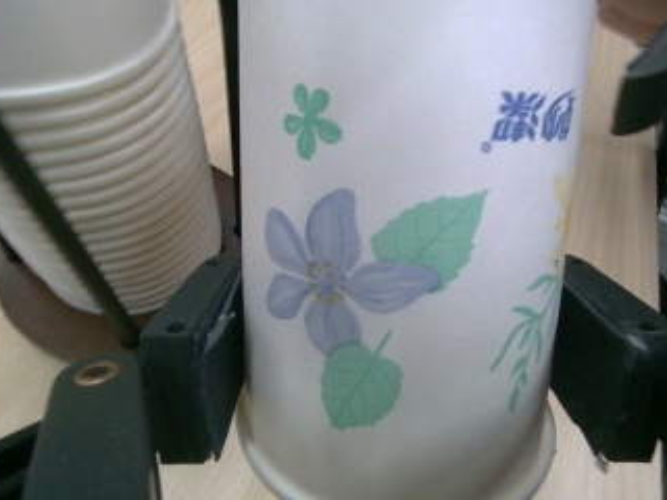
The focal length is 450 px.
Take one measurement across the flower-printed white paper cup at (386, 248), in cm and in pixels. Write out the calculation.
Actual size ≈ 4.5 cm
Edge pixels: (243, 248), (562, 249)
Size in the image = √((562 − 243)² + (249 − 248)²) = 319 px
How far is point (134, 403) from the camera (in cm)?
5.5
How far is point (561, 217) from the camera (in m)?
0.06
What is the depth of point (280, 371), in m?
0.06
